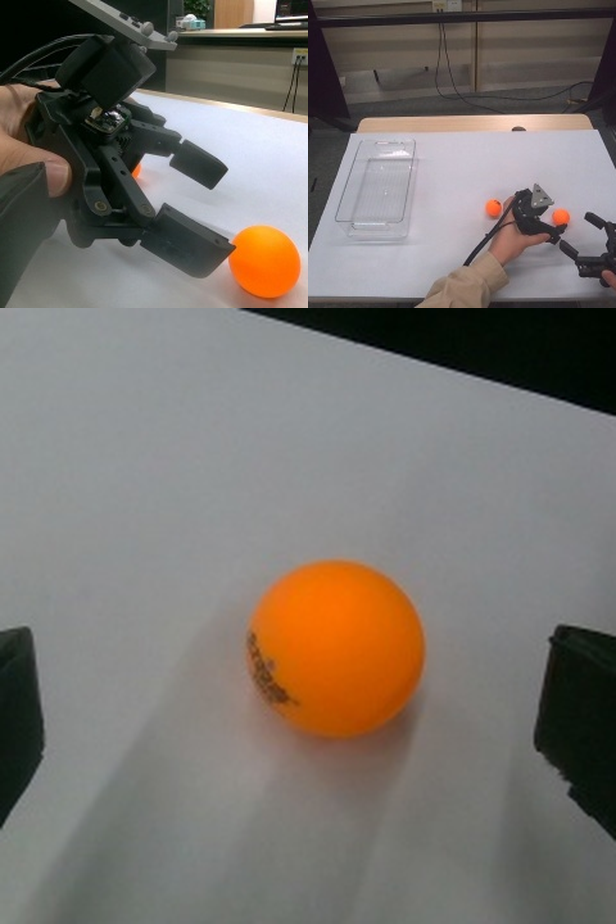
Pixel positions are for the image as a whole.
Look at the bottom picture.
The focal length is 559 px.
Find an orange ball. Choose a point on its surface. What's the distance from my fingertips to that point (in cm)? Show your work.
Where the fingertips would meet: at (279, 653), depth ≈ 11.4 cm
Orange ball: at (334, 650), depth ≈ 11.2 cm
Forward = object depth - fingertip depth = 11.2 - 11.4 = -0.2 cm
Right of the fingertips ≈ 1.1 cm
Down from the fingertips ≈ -0.1 cm
Straight-line distance = sqrt(forward^2 + right^2 + down^2) = sqrt((-0.2)^2 + 1.1^2 + (-0.1)^2) = 1.1 cm
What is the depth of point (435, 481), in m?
0.210
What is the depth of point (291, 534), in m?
0.185
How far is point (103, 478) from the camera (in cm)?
19.8
